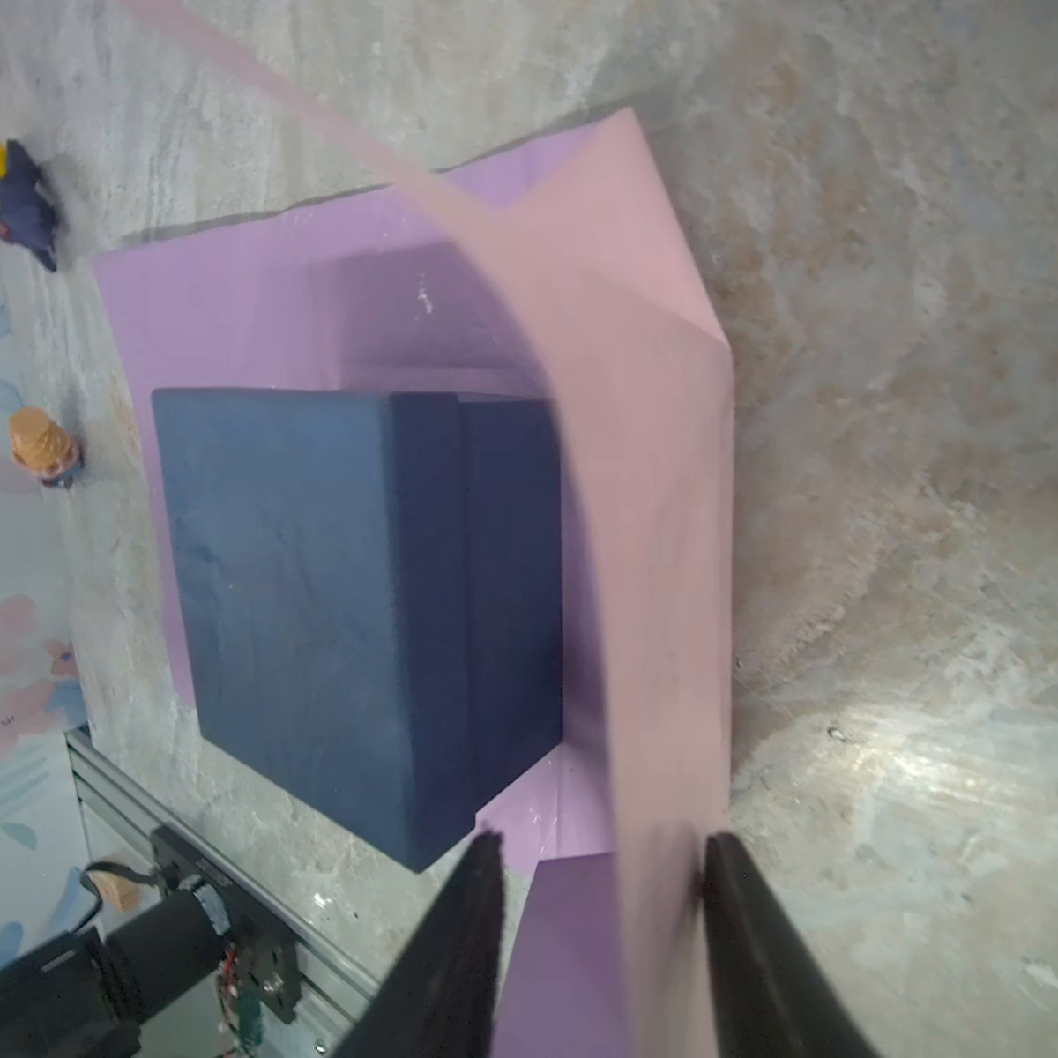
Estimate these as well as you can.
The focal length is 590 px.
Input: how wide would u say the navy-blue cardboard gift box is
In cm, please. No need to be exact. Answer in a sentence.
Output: The real-world width of the navy-blue cardboard gift box is close to 15 cm.
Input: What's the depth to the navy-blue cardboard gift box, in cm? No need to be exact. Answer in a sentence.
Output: Measured from the camera, the navy-blue cardboard gift box is 17 cm away.
